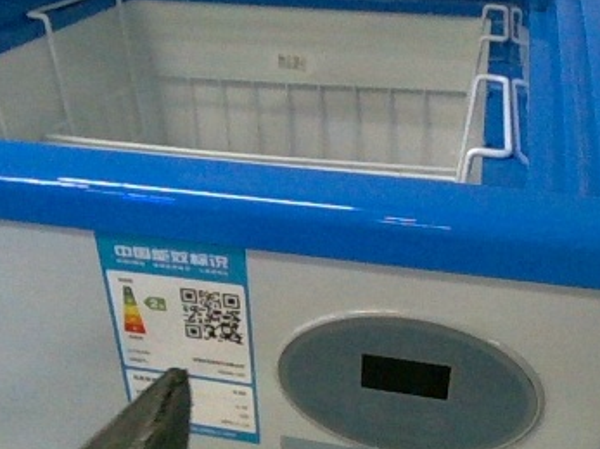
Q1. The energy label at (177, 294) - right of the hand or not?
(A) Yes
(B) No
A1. B

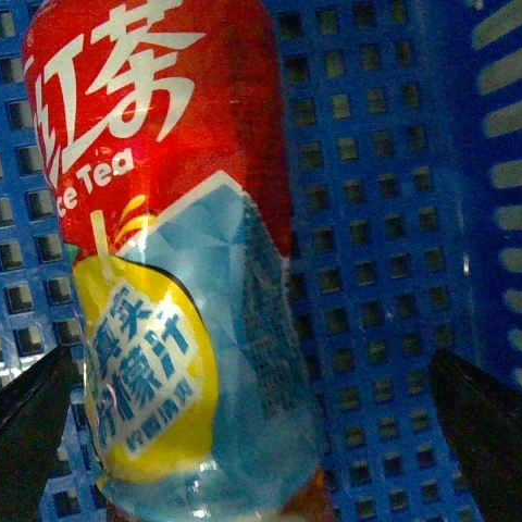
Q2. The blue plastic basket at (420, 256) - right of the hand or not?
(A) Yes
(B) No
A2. A

